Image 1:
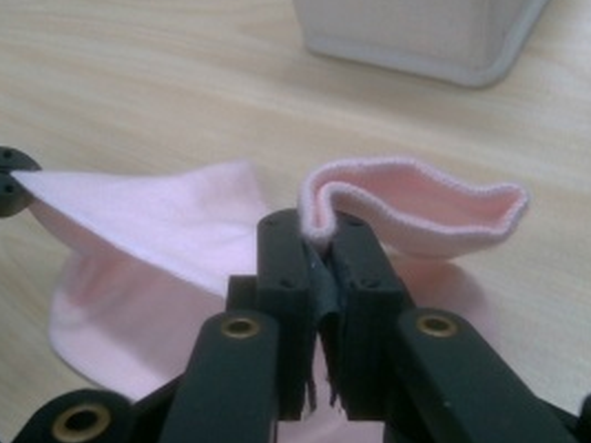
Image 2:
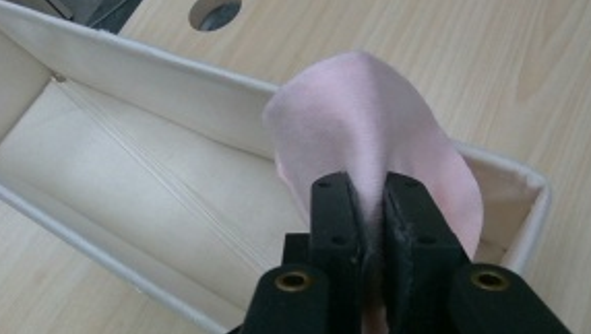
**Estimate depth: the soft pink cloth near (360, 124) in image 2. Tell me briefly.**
10.5 cm from the camera.

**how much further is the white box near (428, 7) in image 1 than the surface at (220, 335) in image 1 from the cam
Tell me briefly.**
Around 13.5 cm, I think.

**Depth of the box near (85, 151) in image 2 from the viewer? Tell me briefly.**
34.6 cm from the camera.

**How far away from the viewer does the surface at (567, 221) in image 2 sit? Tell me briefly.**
It's roughly 23.4 cm from the lens.

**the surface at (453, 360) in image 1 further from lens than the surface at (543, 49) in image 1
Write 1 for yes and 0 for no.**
0

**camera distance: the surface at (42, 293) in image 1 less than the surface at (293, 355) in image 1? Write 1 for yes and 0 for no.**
0

